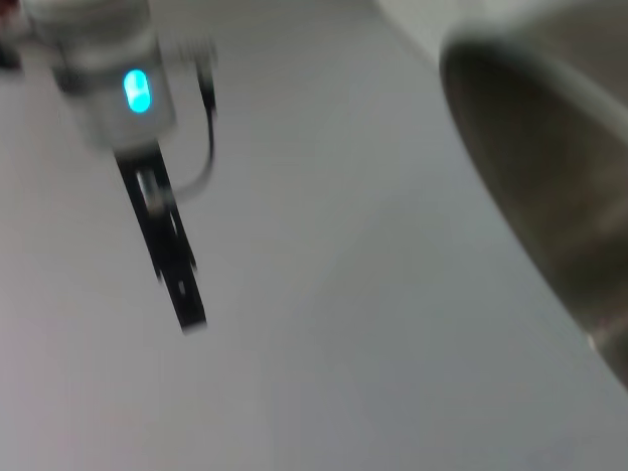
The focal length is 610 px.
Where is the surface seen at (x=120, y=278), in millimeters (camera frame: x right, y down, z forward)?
(-158, 35, 499)

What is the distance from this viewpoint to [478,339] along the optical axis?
1.564 feet

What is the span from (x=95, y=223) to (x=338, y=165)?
0.212 meters

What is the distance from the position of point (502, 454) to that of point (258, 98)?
356 millimetres

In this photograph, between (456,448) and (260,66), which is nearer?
(456,448)

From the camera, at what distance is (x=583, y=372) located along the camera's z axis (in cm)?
46.6

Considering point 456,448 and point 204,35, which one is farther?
point 204,35

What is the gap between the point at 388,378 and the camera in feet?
1.532

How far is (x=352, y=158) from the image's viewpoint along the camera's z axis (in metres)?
0.535

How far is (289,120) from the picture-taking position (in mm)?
549

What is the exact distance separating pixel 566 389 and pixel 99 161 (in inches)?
16.59

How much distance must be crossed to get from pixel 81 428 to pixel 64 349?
0.062 metres

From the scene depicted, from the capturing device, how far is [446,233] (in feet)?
1.670

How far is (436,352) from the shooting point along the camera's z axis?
1.554 ft

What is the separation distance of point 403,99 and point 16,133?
0.344 meters

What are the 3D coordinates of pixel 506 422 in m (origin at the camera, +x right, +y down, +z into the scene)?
(0.141, 0.137, 0.454)

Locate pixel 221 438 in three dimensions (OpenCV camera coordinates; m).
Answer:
(-0.068, 0.150, 0.455)

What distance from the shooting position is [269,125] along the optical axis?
54.7cm

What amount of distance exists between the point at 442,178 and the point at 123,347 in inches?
11.68

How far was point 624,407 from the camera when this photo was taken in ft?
1.497
